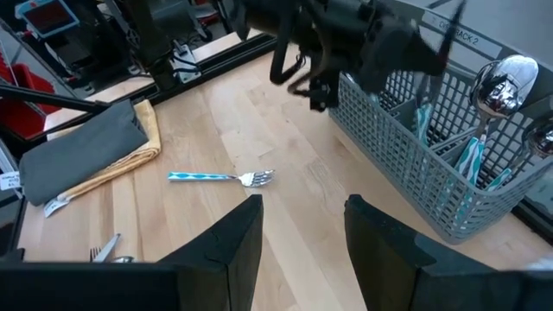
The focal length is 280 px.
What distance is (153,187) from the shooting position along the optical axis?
1.717ft

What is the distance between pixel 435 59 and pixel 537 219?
0.786 feet

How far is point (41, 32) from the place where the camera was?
204.9 cm

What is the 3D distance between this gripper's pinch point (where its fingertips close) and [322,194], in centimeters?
33.7

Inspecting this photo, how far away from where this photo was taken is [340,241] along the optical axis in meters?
0.386

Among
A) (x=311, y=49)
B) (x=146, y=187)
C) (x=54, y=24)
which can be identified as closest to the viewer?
(x=311, y=49)

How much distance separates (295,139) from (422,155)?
0.823 ft

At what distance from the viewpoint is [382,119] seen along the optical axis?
1.160 ft

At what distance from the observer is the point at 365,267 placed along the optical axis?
0.280 ft

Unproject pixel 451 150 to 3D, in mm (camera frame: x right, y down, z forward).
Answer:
(187, -7, 299)

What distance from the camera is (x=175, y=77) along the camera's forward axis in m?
0.689

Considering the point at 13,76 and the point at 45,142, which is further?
the point at 13,76

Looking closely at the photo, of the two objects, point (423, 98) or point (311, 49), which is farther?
point (423, 98)

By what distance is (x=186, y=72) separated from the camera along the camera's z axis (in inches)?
28.07

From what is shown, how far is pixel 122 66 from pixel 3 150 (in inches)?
91.85

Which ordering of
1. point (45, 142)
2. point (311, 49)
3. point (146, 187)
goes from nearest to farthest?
point (311, 49) < point (146, 187) < point (45, 142)

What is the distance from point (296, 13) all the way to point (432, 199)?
0.857 ft

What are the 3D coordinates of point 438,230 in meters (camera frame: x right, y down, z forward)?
(0.207, 0.094, 0.357)

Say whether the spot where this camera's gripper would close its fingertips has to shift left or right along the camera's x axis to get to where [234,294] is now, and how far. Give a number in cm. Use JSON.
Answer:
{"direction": "left", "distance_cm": 2.1}

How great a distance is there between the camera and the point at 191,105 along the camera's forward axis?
0.658 metres

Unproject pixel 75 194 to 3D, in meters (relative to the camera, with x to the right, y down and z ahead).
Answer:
(-0.402, 0.075, 0.549)

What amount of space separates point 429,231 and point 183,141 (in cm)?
47.5

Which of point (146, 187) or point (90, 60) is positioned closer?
point (146, 187)

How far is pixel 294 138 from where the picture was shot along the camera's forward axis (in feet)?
1.719

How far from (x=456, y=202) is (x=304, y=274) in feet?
0.667

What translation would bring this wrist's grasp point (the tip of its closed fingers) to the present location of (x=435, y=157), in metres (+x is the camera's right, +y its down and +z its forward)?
(0.153, -0.018, 0.180)

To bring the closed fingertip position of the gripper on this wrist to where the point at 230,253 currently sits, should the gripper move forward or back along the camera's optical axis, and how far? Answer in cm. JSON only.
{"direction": "back", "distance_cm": 4.7}
